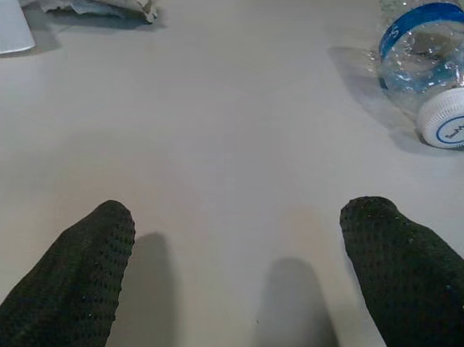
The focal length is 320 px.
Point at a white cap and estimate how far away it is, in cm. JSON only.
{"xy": [440, 123], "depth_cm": 16.1}
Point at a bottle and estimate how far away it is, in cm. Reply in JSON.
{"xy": [422, 43], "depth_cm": 18.6}
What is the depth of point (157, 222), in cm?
12.1
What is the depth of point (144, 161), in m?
0.143
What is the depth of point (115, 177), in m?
0.135
